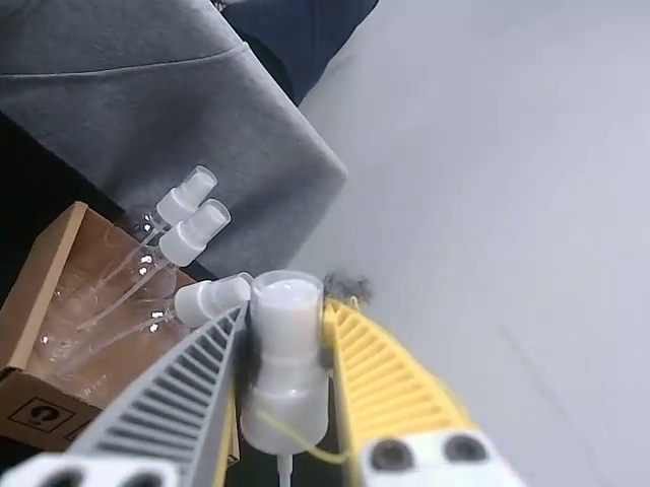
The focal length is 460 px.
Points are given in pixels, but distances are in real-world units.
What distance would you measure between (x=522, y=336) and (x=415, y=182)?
419mm

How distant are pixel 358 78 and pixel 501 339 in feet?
2.87

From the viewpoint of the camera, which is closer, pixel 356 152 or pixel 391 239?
pixel 391 239

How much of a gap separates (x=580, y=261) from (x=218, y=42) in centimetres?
67.7

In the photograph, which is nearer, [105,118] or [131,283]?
[131,283]

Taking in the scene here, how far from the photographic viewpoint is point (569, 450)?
64.9 centimetres

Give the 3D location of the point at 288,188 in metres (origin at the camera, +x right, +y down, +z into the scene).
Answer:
(-0.024, -0.048, 0.449)

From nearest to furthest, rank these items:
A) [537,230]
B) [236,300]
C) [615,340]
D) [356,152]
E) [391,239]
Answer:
[236,300], [615,340], [537,230], [391,239], [356,152]

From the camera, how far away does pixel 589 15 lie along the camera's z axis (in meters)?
0.95

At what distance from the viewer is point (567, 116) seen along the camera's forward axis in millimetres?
886

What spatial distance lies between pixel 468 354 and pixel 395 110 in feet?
2.18

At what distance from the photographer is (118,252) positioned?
32.8 cm

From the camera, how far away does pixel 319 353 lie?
12.7cm

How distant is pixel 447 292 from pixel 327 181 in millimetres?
513

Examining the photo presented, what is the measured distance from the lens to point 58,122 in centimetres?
38.6

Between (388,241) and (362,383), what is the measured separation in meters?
0.93

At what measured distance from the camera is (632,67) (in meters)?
0.84

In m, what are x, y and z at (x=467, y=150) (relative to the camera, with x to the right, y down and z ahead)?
(0.331, -0.188, 0.996)

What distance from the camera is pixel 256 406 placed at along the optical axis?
127 mm

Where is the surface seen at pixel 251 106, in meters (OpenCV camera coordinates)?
(-0.051, -0.108, 0.377)

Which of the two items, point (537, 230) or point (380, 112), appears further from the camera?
point (380, 112)

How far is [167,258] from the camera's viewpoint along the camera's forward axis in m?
0.28

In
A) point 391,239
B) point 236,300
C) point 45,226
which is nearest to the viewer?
point 236,300
